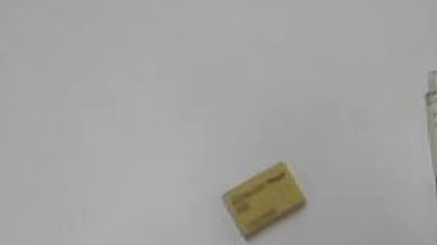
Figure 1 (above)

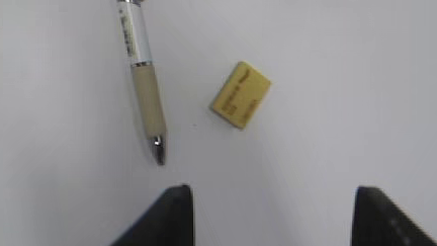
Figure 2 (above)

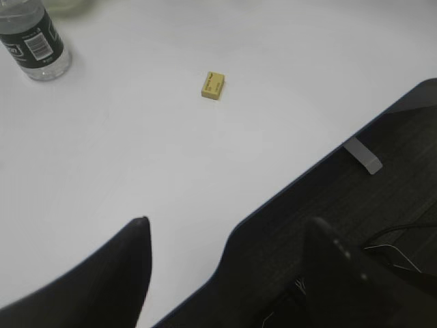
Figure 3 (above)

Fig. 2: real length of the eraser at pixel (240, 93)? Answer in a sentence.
Judging from the image, the eraser at pixel (240, 93) is about 3.2 centimeters long.
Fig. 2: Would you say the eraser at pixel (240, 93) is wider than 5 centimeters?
no
